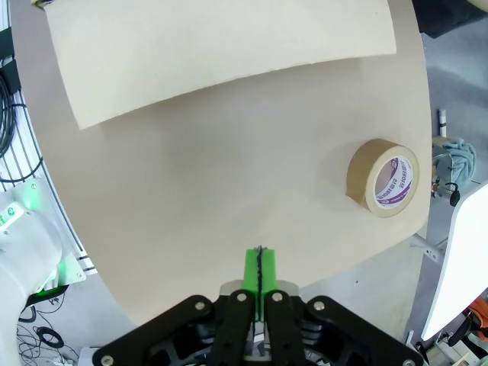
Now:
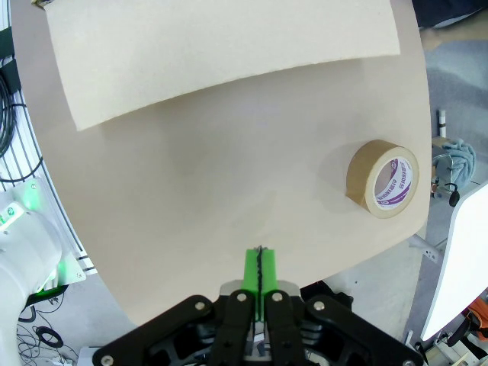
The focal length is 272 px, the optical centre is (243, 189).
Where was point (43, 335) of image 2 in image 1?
[43, 335]
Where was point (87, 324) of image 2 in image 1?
[87, 324]
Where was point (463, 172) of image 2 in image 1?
[464, 172]
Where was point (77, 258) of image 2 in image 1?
[77, 258]
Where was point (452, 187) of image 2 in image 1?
[453, 186]
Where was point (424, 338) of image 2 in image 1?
[425, 338]
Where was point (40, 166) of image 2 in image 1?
[40, 166]
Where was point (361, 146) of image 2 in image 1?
[360, 145]
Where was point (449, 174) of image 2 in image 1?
[449, 173]
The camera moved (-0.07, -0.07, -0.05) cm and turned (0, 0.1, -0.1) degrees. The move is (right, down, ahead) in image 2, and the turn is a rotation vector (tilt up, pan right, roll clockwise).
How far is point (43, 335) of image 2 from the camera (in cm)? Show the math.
In image 1: (43, 335)
Lens distortion: too large to triangulate
Estimated depth ≈ 131.8 cm
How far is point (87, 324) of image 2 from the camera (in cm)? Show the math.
In image 1: (87, 324)
Lens distortion: too large to triangulate
Estimated depth ≈ 136.5 cm
